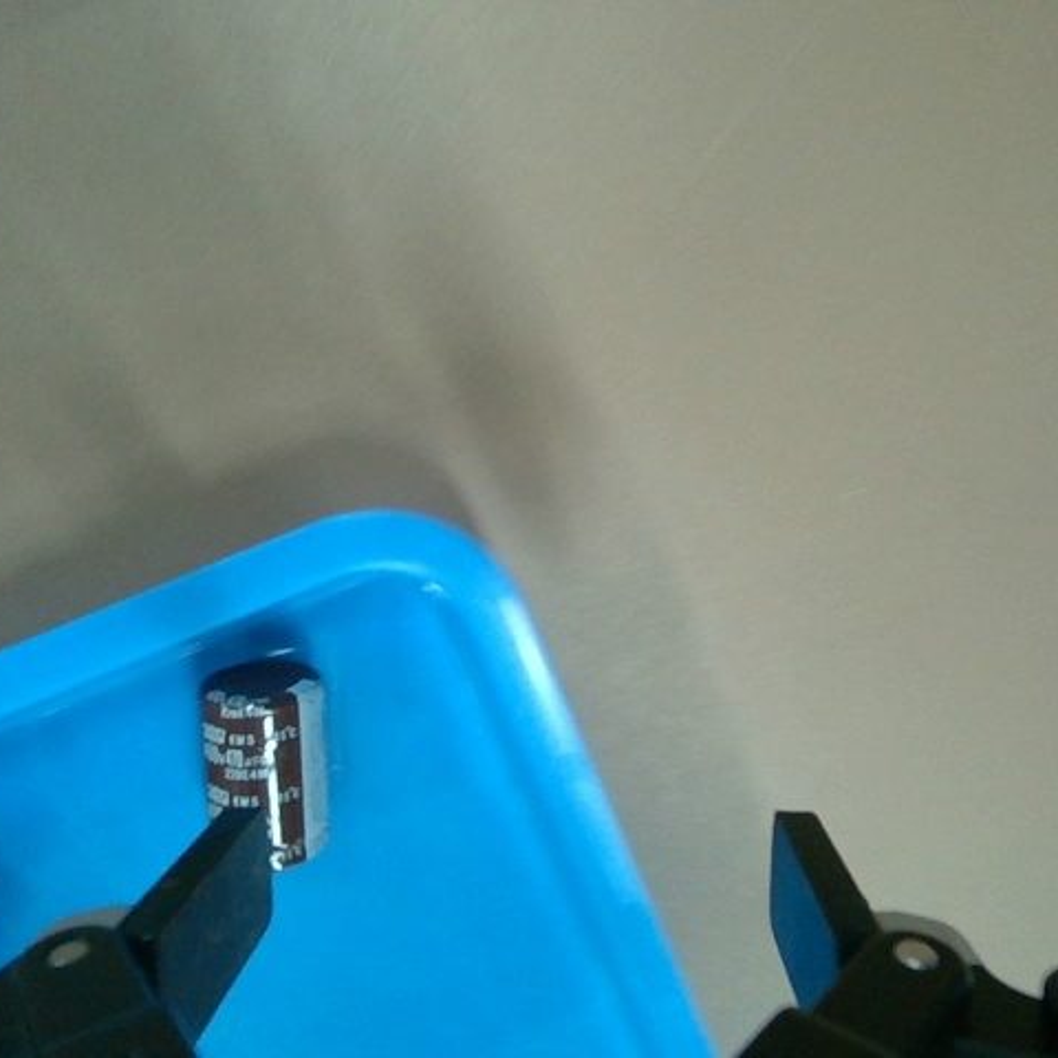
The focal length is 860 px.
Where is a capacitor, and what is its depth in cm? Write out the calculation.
Location: (265, 706)
Edge pixels: (205, 765), (324, 762)
Span in the image = √((324 - 205)² + (765 - 762)²) = 119 px
Actual span ≈ 2.8 cm
Depth = focal length × actual span / span in the image = 860 × 2.8 / 119 = 20.2 cm
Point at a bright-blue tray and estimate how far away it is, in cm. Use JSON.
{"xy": [470, 915], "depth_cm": 25.5}
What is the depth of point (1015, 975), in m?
0.301
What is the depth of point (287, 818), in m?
0.211
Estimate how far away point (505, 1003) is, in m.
0.265
